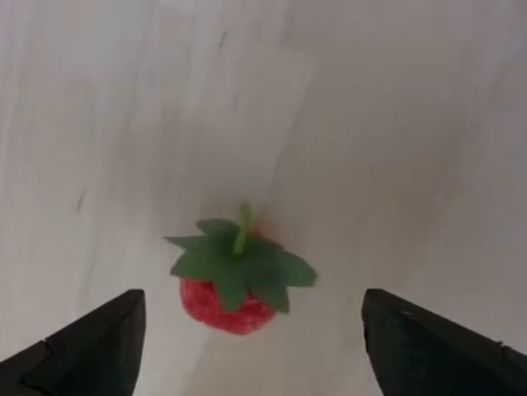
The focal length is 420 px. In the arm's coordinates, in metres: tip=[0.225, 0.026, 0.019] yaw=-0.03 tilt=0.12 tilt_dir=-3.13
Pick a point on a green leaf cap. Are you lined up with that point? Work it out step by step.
Green leaf cap: at (231, 299)
Spot straight below the gripper: (245, 288)
Error right in the picture: about -0.004 m
Error up in the picture: about -0.003 m
Picture right, in the arm's axes = (cos(yaw), sin(yaw)) = (cos(-0.03), sin(-0.03)) = (1.000, -0.030)
Picture up, in the arm's axes = (-sin(yaw), cos(yaw)) = (0.030, 1.000)
Move = error right * picture right + error up * picture up = -0.004 * (1.000, -0.030) + (-0.003) * (0.030, 1.000) = (-0.004, -0.003) m
Target = tip + move = (0.225, 0.026) + (-0.004, -0.003) = (0.221, 0.023) m
Distance to move = sqrt((-0.004)^2 + (-0.003)^2) = 0.005 m
Lined up (within 0.02 m)? 0.005 < 0.02, so yes
